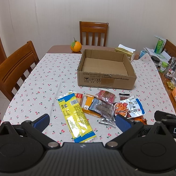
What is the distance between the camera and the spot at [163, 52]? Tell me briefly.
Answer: Maybe 46.4 inches.
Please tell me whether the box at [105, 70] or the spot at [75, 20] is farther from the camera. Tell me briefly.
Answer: That would be the spot at [75, 20].
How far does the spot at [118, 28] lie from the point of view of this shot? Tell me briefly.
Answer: About 47.2 inches from the camera.
